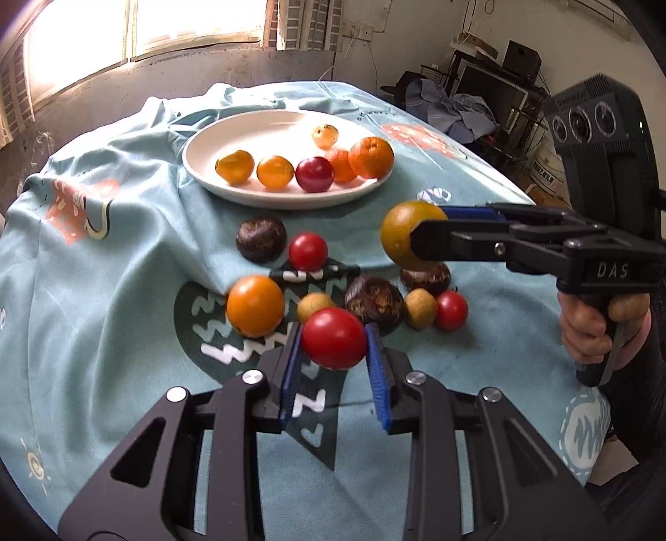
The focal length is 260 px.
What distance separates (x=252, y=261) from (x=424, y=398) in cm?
16.4

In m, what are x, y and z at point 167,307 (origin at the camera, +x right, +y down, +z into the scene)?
(-0.118, 0.031, 0.154)

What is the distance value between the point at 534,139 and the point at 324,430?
1.54 m

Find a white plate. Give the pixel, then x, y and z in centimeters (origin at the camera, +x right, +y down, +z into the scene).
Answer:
[199, 160], at (-15.8, -12.2, 25.5)

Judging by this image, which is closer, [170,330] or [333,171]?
[170,330]

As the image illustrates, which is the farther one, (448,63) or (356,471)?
(448,63)

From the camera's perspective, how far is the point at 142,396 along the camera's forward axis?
114 millimetres

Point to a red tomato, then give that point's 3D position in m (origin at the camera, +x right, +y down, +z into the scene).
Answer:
[334, 338], at (0.000, 0.032, 0.107)

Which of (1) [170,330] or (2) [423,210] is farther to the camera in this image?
(1) [170,330]

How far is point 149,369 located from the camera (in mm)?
127

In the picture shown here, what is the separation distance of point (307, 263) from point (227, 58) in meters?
1.07

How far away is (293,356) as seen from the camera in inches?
3.70

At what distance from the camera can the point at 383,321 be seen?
16.5 cm

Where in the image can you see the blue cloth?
(104, 291)

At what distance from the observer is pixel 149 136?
265mm

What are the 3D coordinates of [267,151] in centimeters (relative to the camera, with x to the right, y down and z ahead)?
(-8.7, -14.9, 31.0)

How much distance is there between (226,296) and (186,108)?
46.7cm

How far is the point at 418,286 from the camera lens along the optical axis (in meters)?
0.19

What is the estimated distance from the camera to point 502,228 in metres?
0.09

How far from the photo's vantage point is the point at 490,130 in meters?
0.87
